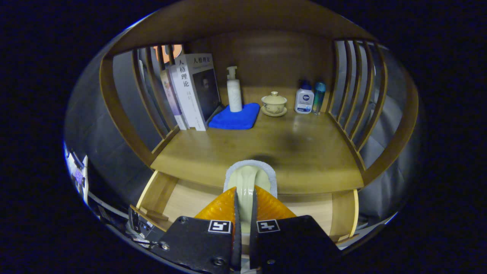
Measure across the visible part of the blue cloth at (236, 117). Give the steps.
Real size: about 14.2 cm
Opposite edges: (211, 120), (257, 115)
Apparent size = sqrt((257 - 211)^2 + (120 - 115)^2) = 46 px
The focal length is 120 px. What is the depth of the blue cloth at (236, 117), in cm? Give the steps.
Depth = focal length * real size / apparent size = 120 * 14.2 / 46 = 37.0 cm
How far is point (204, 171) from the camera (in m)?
0.239
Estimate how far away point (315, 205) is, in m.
0.257
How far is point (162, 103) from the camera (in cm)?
28.5
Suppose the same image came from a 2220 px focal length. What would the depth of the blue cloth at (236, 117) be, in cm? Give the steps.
Depth = focal length * real size / apparent size = 2220 * 14.2 / 46 = 685.3 cm
